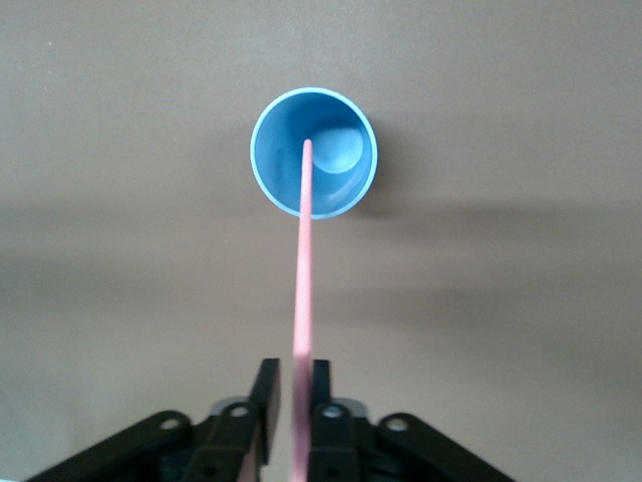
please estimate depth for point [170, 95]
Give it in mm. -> Depth: 341 mm.
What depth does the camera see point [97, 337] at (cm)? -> Point [97, 337] sits about 43.4 cm away.
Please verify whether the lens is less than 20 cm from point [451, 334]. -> No.
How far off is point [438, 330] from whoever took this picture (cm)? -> I'd estimate 36.3 cm.
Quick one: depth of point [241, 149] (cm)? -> 34.4 cm, roughly.
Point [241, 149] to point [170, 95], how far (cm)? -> Roughly 7.8 cm.
